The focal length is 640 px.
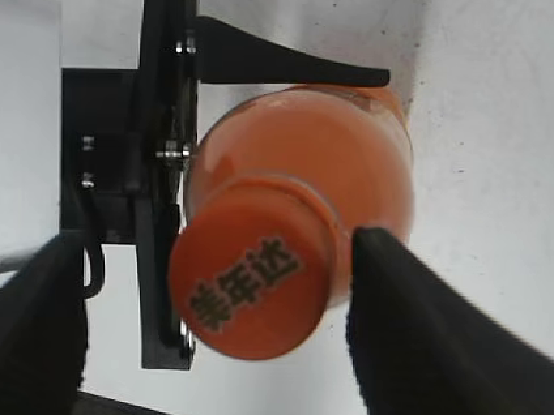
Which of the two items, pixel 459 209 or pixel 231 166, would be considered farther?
pixel 459 209

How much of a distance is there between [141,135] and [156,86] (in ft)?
0.070

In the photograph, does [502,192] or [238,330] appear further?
[502,192]

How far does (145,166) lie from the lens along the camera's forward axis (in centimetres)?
20.9

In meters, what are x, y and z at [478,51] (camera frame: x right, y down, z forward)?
(0.101, -0.079, 0.326)

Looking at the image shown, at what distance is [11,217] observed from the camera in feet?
0.521

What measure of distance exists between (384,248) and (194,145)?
5.46 inches

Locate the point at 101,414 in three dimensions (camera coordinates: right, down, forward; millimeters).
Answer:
(-300, 350, 1112)

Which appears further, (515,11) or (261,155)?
(515,11)

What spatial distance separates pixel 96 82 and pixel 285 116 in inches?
3.34

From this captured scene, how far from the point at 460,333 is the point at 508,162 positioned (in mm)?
266

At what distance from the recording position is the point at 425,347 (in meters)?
0.086

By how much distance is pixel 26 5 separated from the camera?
15.6cm

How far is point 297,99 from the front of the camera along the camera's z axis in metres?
0.171

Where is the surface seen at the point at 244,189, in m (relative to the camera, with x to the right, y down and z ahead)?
(-0.006, -0.003, 0.120)

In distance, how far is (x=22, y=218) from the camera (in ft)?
0.524

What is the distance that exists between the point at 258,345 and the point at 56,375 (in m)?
0.034

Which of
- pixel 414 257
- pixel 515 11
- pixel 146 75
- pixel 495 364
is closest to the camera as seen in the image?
pixel 495 364

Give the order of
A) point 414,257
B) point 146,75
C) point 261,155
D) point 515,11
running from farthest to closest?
point 515,11 > point 146,75 > point 261,155 > point 414,257

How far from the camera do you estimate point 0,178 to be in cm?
15.6

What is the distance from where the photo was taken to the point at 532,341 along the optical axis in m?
0.349

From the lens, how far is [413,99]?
1.105 feet

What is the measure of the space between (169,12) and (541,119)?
0.651 ft
